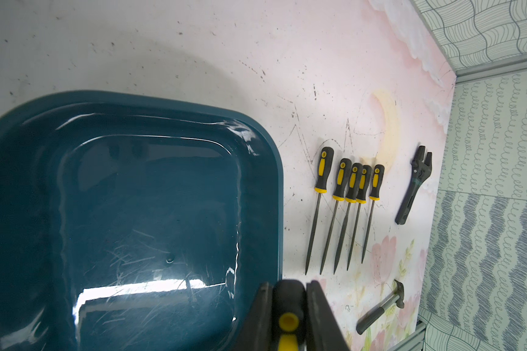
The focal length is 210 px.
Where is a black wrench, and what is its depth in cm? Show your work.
Location: (415, 183)
Opposite edges: (405, 221), (425, 151)
Size in pixels = sqrt((425 - 405)^2 + (221 - 151)^2) = 73 px
Real size ≈ 16.3 cm
Depth = focal length * real size / size in pixels = 210 * 16.3 / 73 = 46.9 cm
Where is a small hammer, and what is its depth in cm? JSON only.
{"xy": [379, 312], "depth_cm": 43.3}
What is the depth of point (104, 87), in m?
0.156
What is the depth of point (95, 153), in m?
0.152
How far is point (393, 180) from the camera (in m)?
0.439
